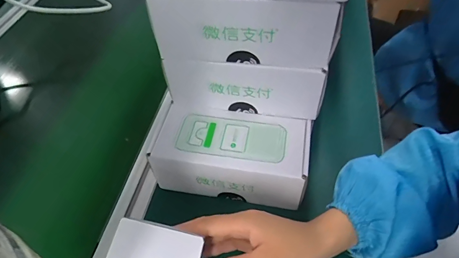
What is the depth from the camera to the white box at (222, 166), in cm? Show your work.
Opposite edges: (147, 154), (307, 175)
Actual span across the line of sight ~ 20.2 cm
Span in the image = sqrt((307 - 147)**2 + (175 - 154)**2) = 161 px
Focal length ~ 330 px
Distance from the camera = focal length * actual span / span in the image = 330 * 20.2 / 161 = 41.4 cm
